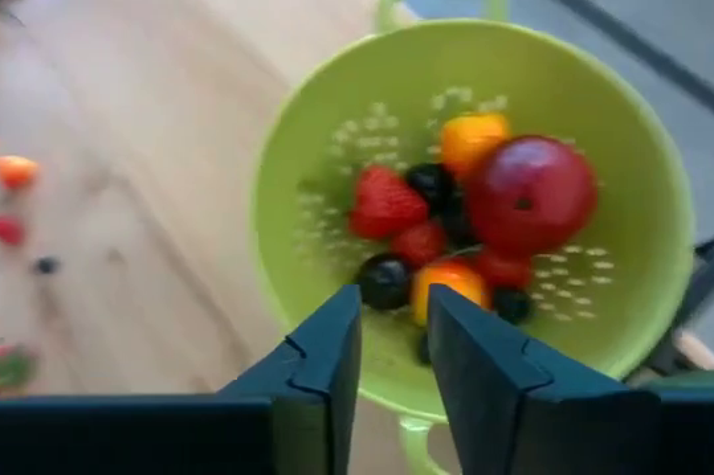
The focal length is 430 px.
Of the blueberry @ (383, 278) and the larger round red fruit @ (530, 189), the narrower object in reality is the blueberry.
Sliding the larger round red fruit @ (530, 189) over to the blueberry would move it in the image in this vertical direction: down.
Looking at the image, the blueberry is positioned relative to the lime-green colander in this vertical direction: down.
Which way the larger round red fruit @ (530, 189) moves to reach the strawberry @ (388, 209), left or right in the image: left.
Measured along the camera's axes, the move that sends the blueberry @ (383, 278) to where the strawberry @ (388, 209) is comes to 2 millimeters right, 29 millimeters up and 0 millimeters back.
